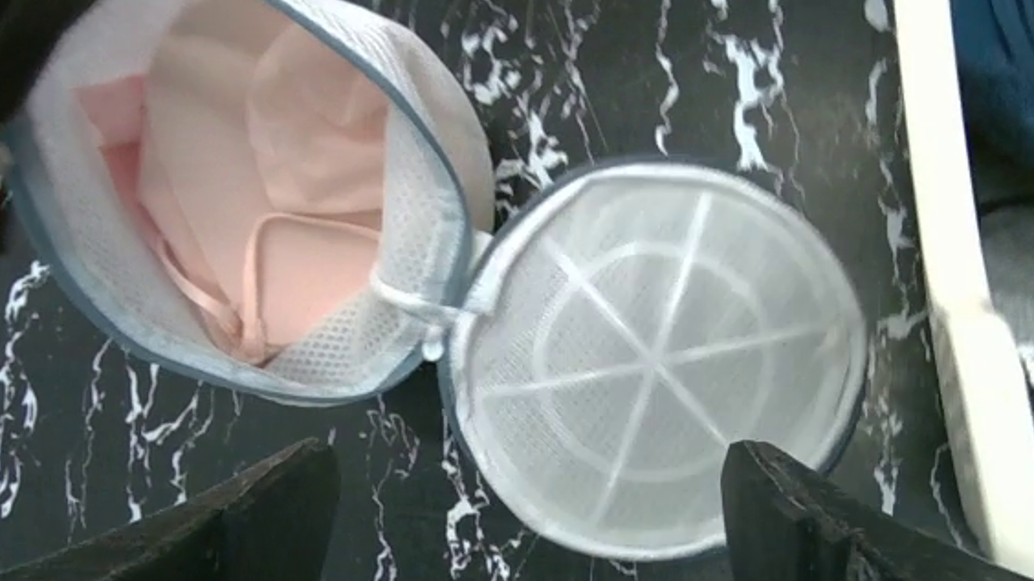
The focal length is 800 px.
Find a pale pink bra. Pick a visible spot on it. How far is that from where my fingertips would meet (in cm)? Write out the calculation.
Where the fingertips would meet: at (527, 457), depth ~ 14.9 cm
Pale pink bra: at (237, 132), depth ~ 31.4 cm
Ahead = object depth - fingertip depth = 31.4 - 14.9 = 16.5 cm
Right of the fingertips ~ -12.4 cm
Down from the fingertips ~ -10.9 cm
Distance = sqrt(ahead**2 + right**2 + down**2) = sqrt(16.5**2 + (-12.4)**2 + (-10.9)**2) = 23.3 cm
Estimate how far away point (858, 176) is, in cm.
32.5
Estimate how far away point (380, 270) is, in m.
0.30
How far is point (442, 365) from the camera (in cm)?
30.7
